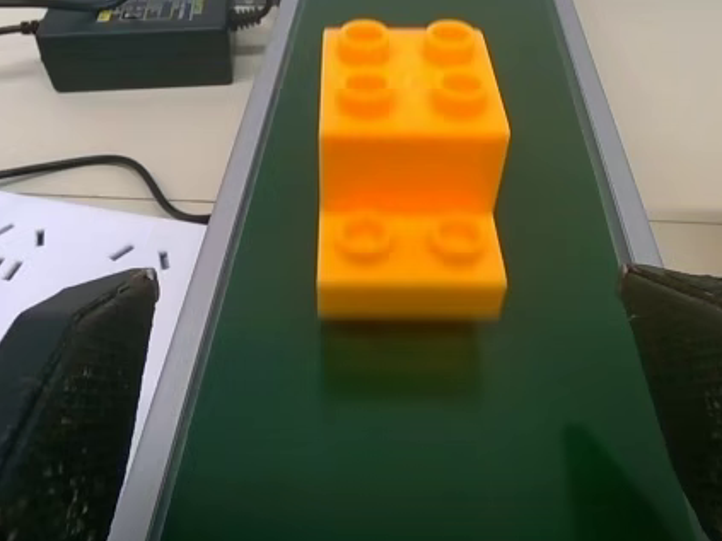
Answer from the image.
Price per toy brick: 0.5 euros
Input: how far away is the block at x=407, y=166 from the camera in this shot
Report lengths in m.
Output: about 0.117 metres
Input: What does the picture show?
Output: An orange stepped toy block with studs sits on a dark green belt with metal edges, between two black gripper fingers.
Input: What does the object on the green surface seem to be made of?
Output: Plastic
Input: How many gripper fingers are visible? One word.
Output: Two
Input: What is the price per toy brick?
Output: 0.5 euros
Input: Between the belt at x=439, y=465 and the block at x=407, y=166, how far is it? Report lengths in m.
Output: about 0.050 metres
